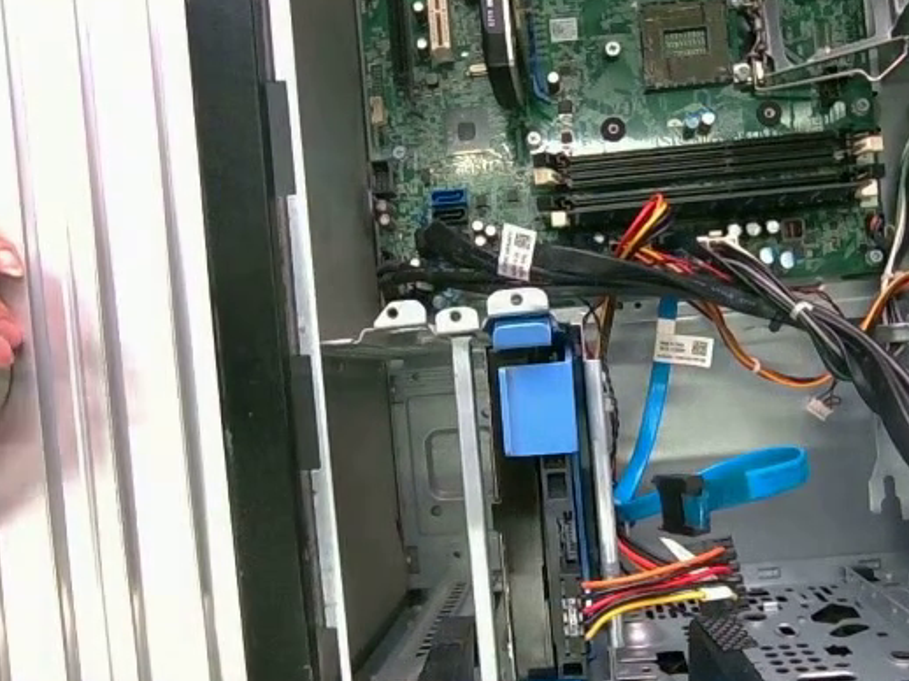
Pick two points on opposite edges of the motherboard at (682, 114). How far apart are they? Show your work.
Actual size ≈ 24.4 cm
Endpoints: (367, 114), (876, 114)
Apparent size = 876 − 367 = 509 px
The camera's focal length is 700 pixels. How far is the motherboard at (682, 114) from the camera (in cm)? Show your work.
Depth = focal length × actual size ÷ apparent size = 700 × 24.4 ÷ 509 = 33.6 cm
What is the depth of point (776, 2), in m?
0.325
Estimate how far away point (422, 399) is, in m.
0.354
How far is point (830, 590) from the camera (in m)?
0.332
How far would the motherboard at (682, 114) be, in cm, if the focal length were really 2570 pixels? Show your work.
Depth = focal length × actual size ÷ apparent size = 2570 × 24.4 ÷ 509 = 123.2 cm
